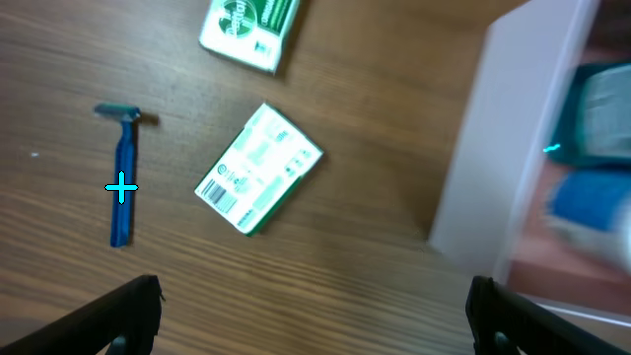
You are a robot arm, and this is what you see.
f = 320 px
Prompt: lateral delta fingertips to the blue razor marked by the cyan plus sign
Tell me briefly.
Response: Should be 0.153m to the left.

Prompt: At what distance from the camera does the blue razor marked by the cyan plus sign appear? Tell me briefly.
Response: I'd estimate 0.251m.

